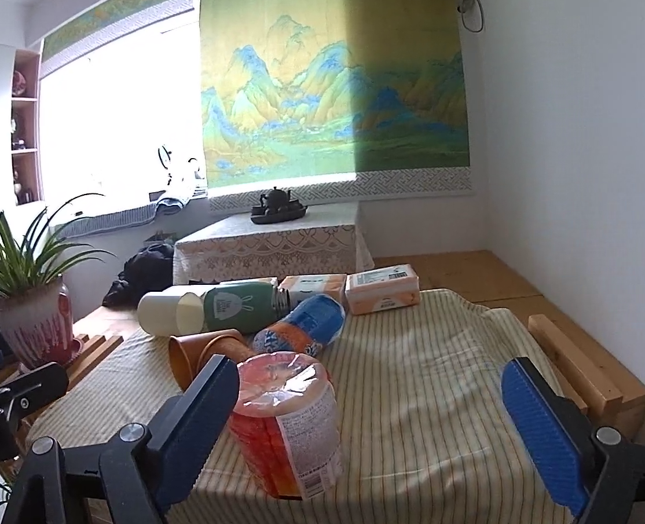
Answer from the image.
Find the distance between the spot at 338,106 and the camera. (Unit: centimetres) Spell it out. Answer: One hundred seventy-nine centimetres
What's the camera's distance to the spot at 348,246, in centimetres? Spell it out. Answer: One hundred twenty-six centimetres
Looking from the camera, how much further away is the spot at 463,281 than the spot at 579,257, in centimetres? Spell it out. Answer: Fifty-six centimetres
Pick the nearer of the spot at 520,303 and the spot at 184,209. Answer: The spot at 520,303
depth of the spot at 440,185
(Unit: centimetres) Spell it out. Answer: One hundred eighty-five centimetres
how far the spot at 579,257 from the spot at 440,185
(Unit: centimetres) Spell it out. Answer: One hundred one centimetres
